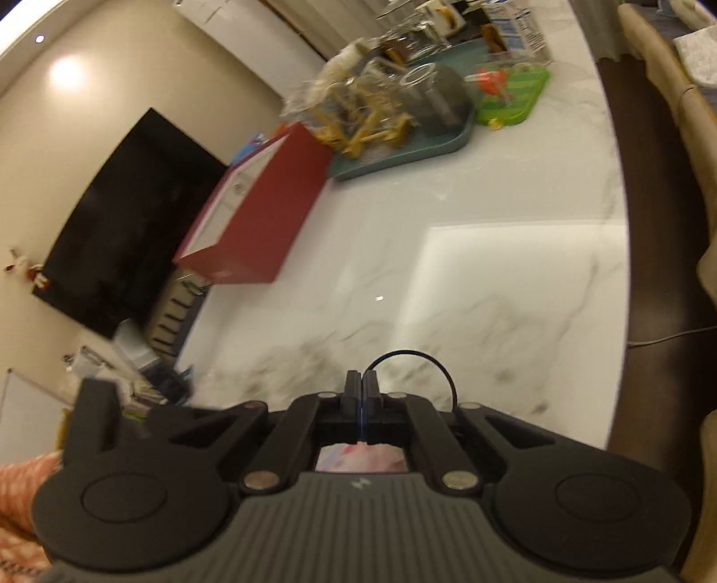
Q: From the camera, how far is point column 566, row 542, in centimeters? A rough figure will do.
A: The range from the camera to point column 566, row 542 is 3 cm.
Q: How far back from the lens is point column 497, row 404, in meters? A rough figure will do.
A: Measured from the camera, point column 497, row 404 is 0.15 m away.
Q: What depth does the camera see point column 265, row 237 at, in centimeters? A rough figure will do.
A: Seen from the camera, point column 265, row 237 lies at a depth of 36 cm.
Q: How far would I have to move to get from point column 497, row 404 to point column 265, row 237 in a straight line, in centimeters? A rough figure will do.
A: distance from point column 497, row 404 to point column 265, row 237 is roughly 30 cm
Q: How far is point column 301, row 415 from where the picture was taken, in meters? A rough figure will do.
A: The camera is separated from point column 301, row 415 by 0.09 m.
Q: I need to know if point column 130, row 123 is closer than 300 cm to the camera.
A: Yes
